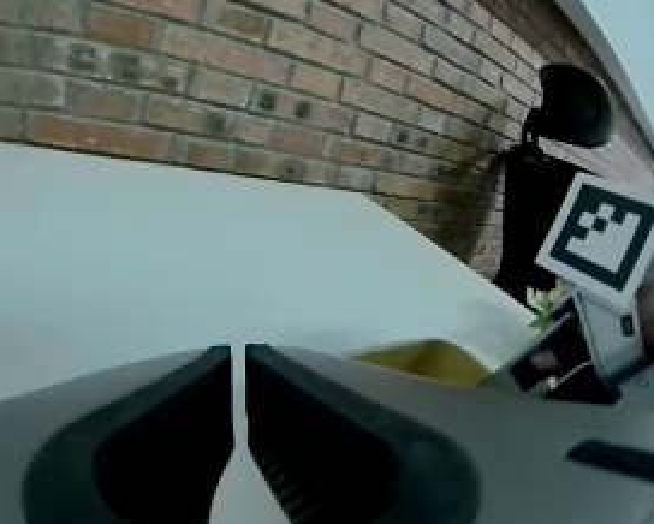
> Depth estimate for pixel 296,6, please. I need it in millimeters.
Relative to the camera, pixel 296,6 sits at a depth of 527 mm.
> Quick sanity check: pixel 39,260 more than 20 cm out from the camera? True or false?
true
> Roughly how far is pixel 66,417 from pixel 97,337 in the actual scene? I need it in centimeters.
The real-world distance between pixel 66,417 and pixel 97,337 is approximately 20.0 cm.
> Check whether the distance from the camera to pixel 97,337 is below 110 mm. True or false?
false
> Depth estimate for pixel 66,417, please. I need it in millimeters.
The depth of pixel 66,417 is 61 mm.
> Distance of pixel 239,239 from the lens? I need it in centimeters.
From where the picture was taken, pixel 239,239 is about 43.8 cm away.
